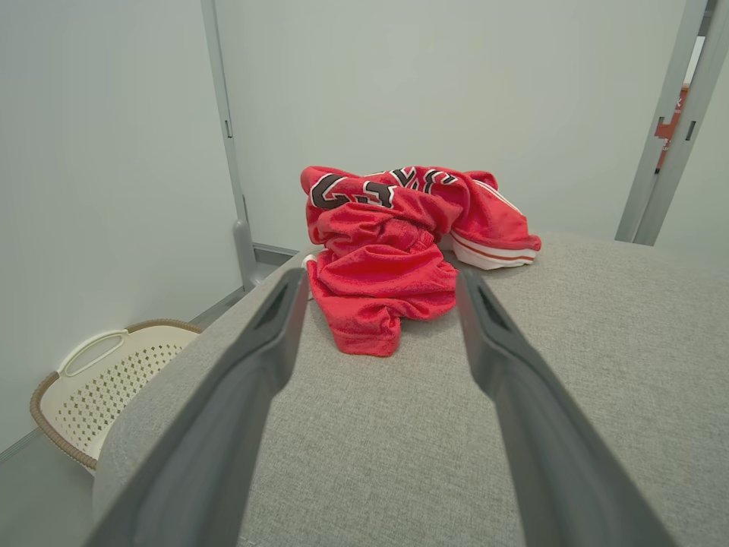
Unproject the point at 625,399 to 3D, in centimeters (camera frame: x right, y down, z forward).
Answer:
(18.5, 8.9, 25.8)

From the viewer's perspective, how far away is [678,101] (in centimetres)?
62.4

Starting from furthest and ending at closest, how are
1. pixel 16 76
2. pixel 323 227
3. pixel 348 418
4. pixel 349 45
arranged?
1. pixel 349 45
2. pixel 16 76
3. pixel 323 227
4. pixel 348 418

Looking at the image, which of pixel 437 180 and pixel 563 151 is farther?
pixel 563 151

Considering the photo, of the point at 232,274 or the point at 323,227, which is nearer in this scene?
the point at 323,227

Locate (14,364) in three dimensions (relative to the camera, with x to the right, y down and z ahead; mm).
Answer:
(-515, 134, 536)

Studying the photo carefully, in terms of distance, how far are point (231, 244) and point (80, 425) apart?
44.3 cm

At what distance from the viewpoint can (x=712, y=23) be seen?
561mm

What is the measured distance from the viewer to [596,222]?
0.767 meters

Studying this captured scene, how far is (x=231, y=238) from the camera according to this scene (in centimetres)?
86.1

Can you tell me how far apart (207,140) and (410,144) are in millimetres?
433

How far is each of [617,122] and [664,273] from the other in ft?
1.383

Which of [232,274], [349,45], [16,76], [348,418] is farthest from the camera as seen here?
[232,274]

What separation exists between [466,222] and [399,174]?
0.285ft

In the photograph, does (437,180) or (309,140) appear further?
(309,140)

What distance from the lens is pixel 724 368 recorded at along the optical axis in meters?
0.274

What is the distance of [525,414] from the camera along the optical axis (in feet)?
0.222

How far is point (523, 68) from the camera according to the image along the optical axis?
0.689m

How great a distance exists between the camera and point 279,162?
0.986 m

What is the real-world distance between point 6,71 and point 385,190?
0.517 metres

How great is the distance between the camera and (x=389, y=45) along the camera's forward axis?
2.482 feet

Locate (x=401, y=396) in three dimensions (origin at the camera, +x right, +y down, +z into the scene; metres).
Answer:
(0.027, 0.090, 0.271)

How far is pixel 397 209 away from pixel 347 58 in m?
0.636
